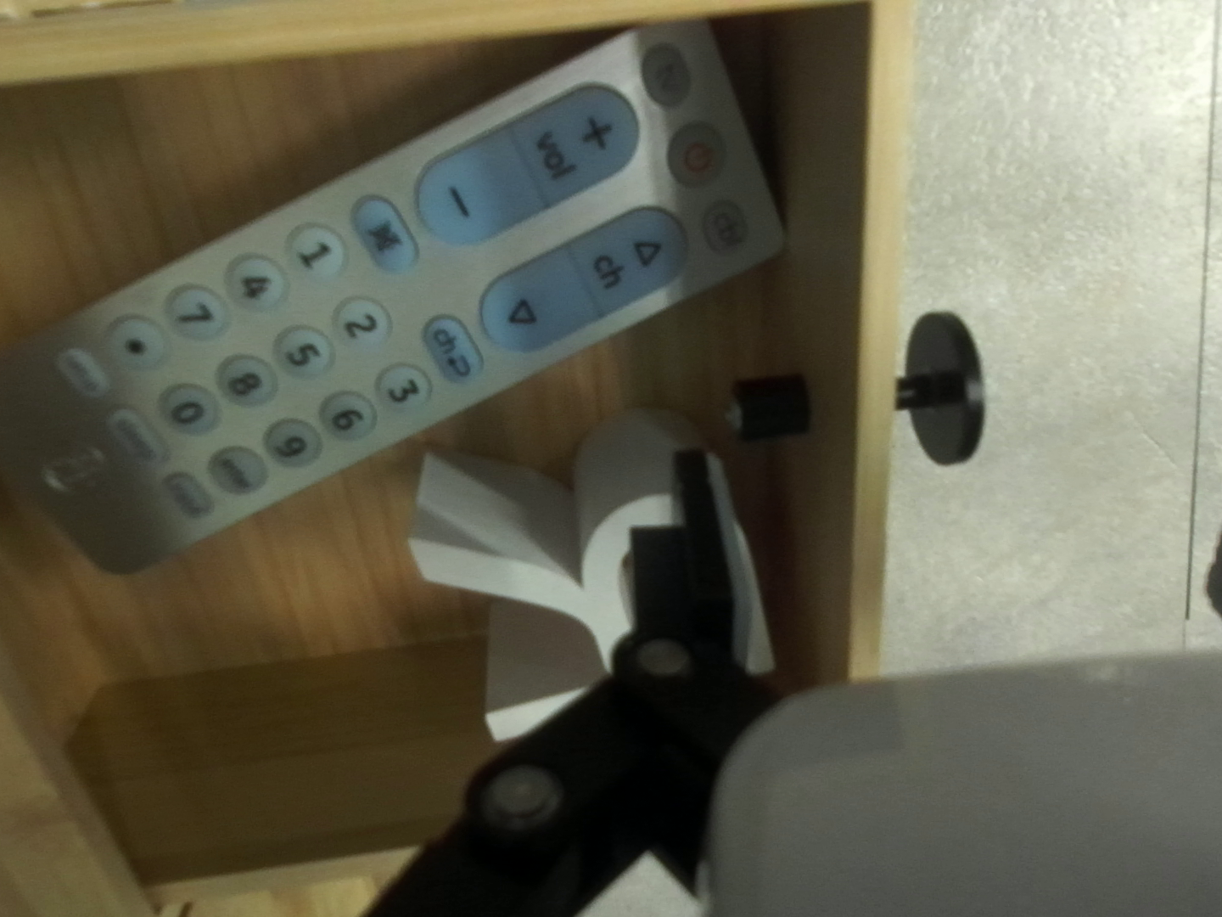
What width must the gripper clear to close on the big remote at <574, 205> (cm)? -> 4.8 cm
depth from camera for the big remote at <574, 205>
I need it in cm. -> 17.0 cm
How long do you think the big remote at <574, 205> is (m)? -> 0.156 m
